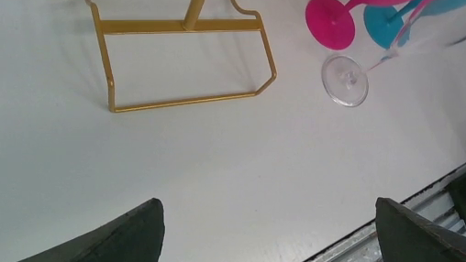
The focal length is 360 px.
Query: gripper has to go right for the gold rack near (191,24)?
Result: Nope
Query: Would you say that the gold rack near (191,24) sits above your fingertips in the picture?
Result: Yep
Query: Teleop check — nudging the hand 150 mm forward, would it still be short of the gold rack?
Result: Yep
